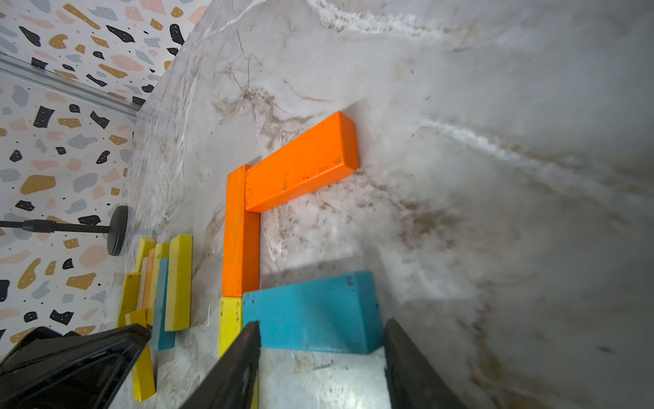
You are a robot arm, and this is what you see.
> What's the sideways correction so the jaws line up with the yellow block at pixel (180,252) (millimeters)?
Left by 153 millimeters.
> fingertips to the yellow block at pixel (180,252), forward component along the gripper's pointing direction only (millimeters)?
134 millimeters.
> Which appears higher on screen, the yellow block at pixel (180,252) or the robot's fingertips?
The yellow block at pixel (180,252).
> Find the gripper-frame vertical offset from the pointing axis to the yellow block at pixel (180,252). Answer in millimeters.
Down by 65 millimeters.
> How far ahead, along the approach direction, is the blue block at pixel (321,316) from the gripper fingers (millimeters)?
9 millimeters.
